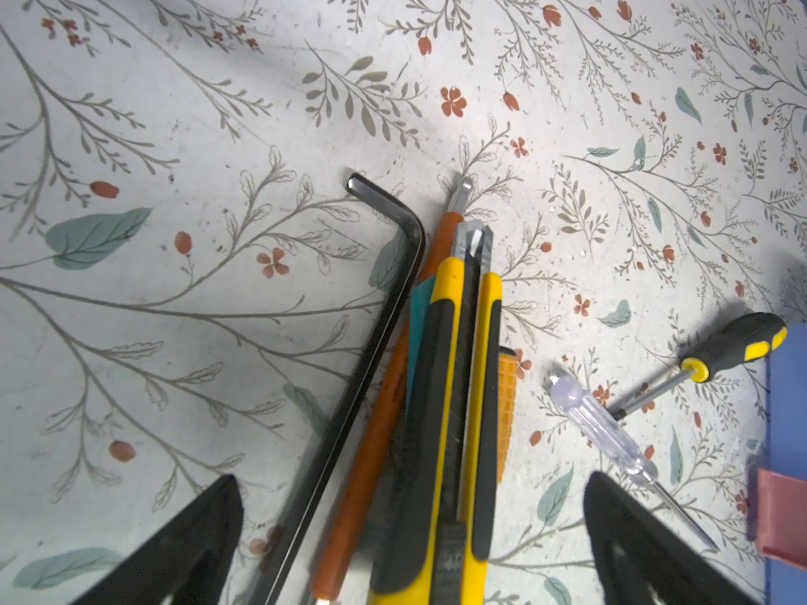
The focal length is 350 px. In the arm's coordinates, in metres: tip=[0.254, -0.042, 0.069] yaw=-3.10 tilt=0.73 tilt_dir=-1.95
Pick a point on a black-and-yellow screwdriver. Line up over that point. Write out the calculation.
Black-and-yellow screwdriver: pixel (754, 334)
Spot straight below the gripper: (362, 450)
Offset right in the image ≈ 0.252 m
Offset up in the image ≈ 0.049 m
Image right, in the arm's axes = (cos(yaw), sin(yaw)) = (cos(-3.10), sin(-3.10)) = (-0.999, -0.042)
Image up, in the arm's axes = (-sin(yaw), cos(yaw)) = (0.042, -0.999)
Move = offset right × image right + offset up × image up = 0.252 × (-0.999, -0.042) + 0.049 × (0.042, -0.999) = (-0.250, -0.060) m
Goal = tip + move = (0.254, -0.042) + (-0.250, -0.060) = (0.004, -0.102) m
Length of the move = √((-0.250)² + (-0.060)²) = 0.257 m
Already lined up (within 0.02 m)? 0.257 ≥ 0.02, so no
